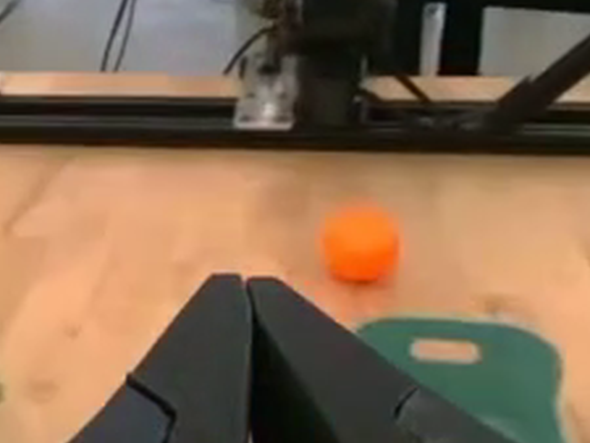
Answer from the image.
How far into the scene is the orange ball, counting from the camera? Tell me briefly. The camera is separated from the orange ball by 54.5 cm.
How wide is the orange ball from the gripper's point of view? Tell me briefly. The real-world width of the orange ball is close to 5.0 cm.
